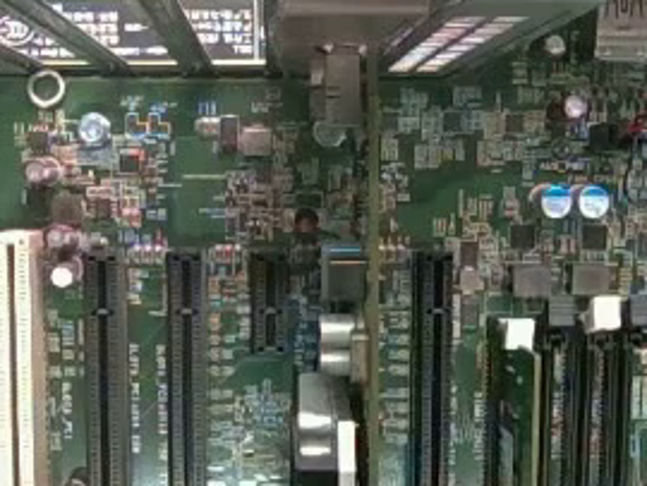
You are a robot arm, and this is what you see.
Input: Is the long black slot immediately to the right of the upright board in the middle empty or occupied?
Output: Empty
Input: How far back from the lens is the motherboard at 224,391?
Output: 0.239 m
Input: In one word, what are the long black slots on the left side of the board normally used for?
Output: Expansion
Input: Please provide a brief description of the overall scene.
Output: The photo shows the inside of an electronic device, with a green circuit board covered in small components. Several long slots run vertically through the lower part of the view, and a further board stands on edge near the middle. Metal framework crosses the top of the image.
Input: I need to know: is pixel 240,245 over 0.1 m from the camera? Return a boolean.
Output: true
